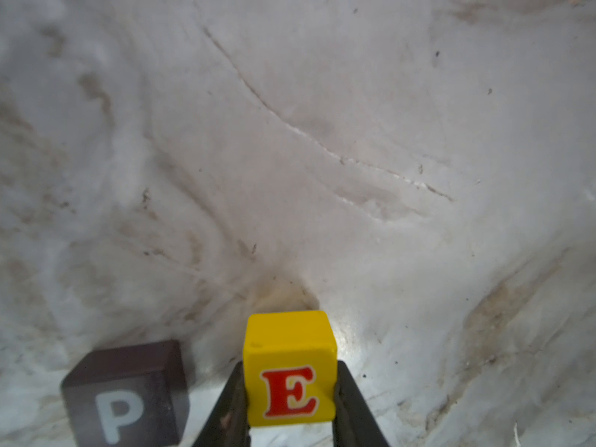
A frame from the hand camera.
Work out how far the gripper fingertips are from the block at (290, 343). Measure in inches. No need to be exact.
1 in
